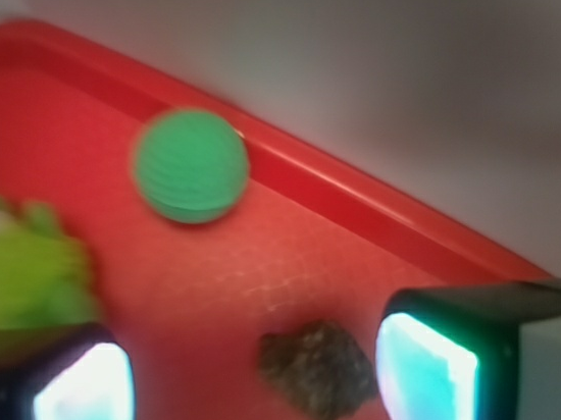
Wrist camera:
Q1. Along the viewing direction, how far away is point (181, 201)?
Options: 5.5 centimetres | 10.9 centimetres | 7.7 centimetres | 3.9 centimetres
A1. 10.9 centimetres

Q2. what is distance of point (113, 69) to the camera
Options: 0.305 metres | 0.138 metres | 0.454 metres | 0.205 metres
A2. 0.138 metres

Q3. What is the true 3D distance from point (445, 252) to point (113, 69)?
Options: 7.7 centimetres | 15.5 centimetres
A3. 15.5 centimetres

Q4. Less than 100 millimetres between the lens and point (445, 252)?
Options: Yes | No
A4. No

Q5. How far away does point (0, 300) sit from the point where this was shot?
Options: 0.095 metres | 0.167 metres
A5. 0.095 metres

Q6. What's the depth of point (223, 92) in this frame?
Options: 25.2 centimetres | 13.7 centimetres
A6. 13.7 centimetres

